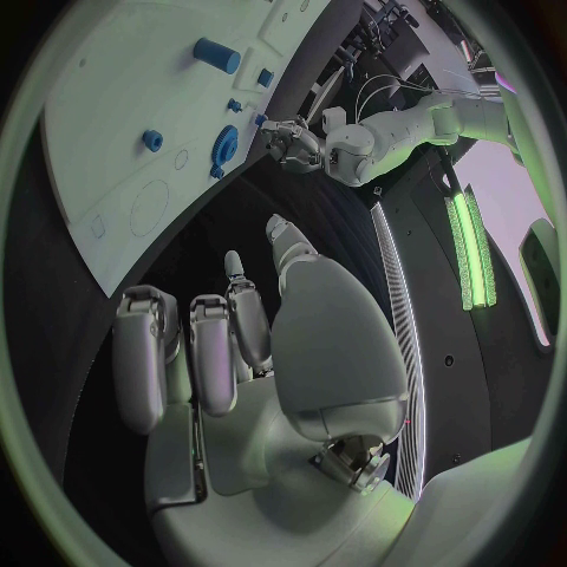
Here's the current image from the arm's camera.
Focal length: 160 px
farther from viewpoint point [393, 182] vs point [160, 259] = Point [393, 182].
farther from viewpoint point [254, 109] vs point [372, 256] = Point [372, 256].
farther from viewpoint point [243, 162] vs point [412, 255] = Point [412, 255].
depth to point [398, 261] = 6 ft.
real distance point [398, 261] to point [160, 259] = 8 ft.
